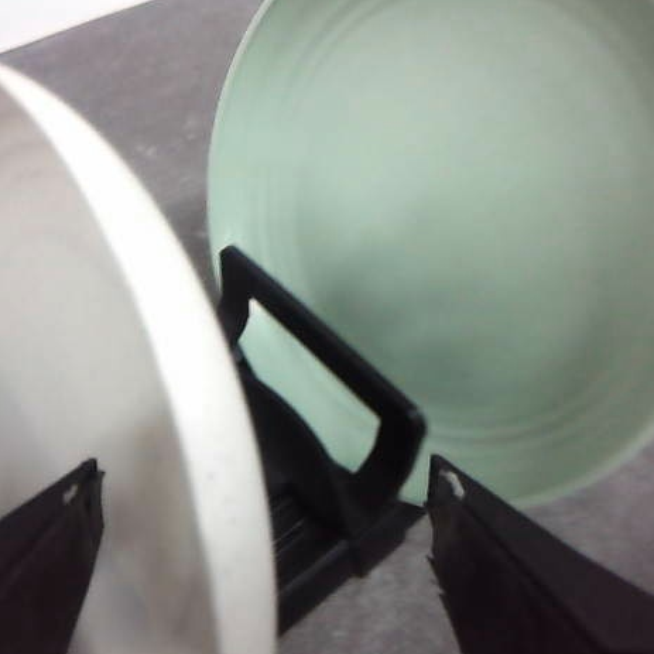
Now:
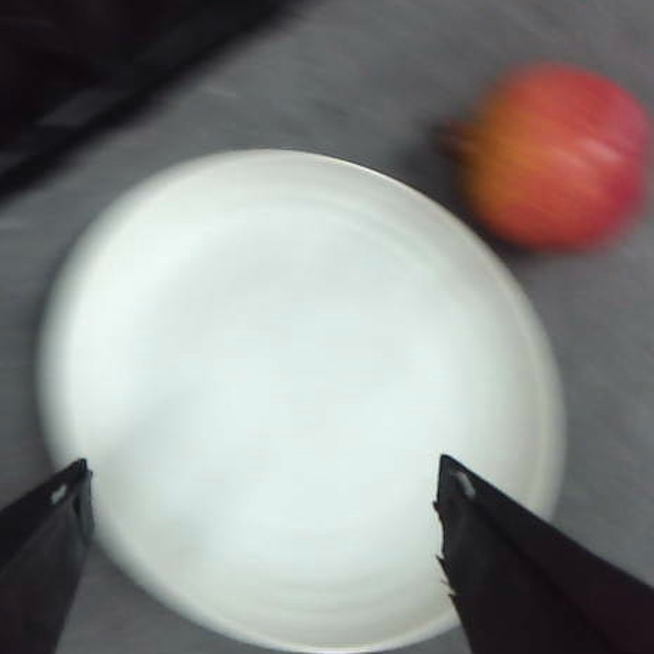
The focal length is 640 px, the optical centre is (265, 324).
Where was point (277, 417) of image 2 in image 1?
out of view
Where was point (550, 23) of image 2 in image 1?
out of view
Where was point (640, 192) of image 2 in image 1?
out of view
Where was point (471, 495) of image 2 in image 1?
on the gripper
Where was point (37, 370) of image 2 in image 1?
out of view
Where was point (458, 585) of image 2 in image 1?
on the gripper
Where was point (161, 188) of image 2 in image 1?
out of view
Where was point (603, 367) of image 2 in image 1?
out of view
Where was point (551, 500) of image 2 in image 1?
out of view
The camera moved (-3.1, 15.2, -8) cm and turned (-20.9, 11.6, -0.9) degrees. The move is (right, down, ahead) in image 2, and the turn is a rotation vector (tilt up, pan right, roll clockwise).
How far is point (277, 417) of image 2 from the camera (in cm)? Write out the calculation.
In image 1: out of view, so can't triangulate
Estimated depth ~ 27.6 cm
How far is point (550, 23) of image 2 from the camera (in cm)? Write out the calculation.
In image 1: out of view, so can't triangulate
Estimated depth ~ 38.0 cm
